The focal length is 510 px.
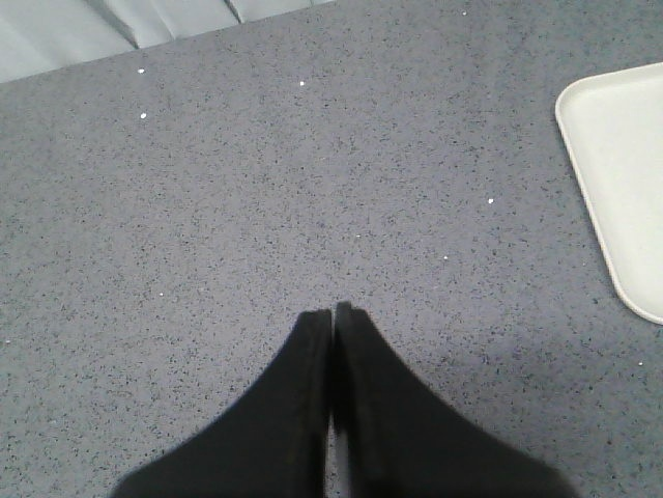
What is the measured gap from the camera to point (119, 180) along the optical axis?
54.3cm

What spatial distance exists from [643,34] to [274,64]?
14.29 inches

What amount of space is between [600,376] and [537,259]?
90 millimetres

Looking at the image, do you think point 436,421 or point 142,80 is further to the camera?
point 142,80

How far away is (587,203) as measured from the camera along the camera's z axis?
0.38 metres

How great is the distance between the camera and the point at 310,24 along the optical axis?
589 millimetres

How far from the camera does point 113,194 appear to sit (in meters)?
0.54

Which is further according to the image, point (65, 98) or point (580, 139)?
point (65, 98)

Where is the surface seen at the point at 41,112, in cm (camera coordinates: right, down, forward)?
(-36.0, -14.0, 63.5)

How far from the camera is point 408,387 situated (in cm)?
8.4

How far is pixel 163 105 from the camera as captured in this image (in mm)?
585

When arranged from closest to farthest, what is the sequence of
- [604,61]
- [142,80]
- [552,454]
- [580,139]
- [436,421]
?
[436,421], [552,454], [580,139], [604,61], [142,80]

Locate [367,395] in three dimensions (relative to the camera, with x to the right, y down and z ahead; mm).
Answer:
(6, 27, 81)

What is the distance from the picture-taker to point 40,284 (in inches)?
19.68

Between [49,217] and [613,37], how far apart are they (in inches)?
23.03

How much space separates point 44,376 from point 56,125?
12.34 inches

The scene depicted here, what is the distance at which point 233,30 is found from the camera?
0.62 meters

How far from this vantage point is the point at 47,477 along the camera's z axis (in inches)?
15.85

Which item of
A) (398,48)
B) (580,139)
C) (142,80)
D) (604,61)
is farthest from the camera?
(142,80)

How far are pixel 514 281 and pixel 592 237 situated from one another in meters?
0.07

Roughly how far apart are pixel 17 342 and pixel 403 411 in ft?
1.66

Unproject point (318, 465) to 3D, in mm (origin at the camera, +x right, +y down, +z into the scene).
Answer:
(-2, 39, 83)

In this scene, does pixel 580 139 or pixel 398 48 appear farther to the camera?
pixel 398 48
